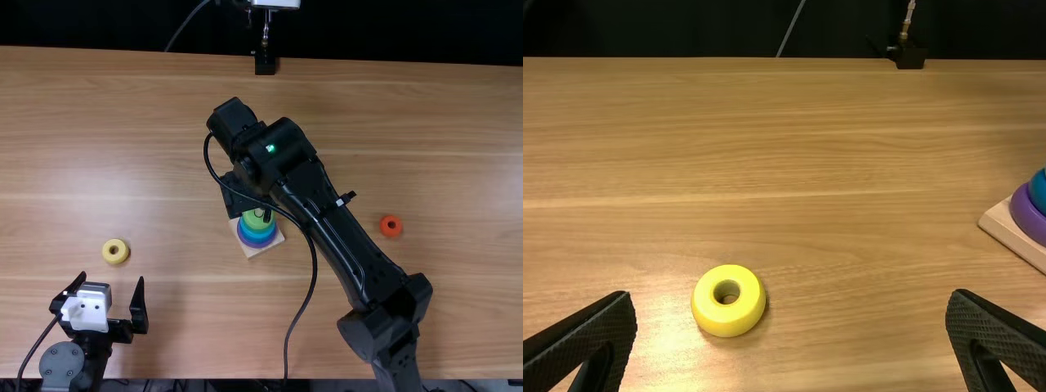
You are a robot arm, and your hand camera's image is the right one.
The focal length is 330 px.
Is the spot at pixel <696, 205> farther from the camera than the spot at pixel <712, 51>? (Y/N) N
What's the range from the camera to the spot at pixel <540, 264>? around 248 mm
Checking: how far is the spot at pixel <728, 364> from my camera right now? around 200 mm
